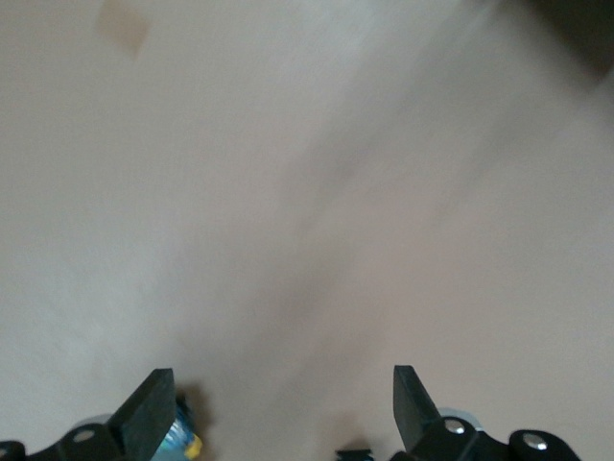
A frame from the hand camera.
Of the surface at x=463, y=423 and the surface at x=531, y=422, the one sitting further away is the surface at x=531, y=422.
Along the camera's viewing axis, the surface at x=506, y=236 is 28.5 cm out.
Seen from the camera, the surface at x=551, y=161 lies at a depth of 27.3 cm.
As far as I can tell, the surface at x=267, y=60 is 24.3 cm from the camera.
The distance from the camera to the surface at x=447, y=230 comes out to 28.0 cm.
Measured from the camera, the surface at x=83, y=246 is 26.2 cm away.
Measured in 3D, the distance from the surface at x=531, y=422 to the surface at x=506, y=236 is 17.7 cm.
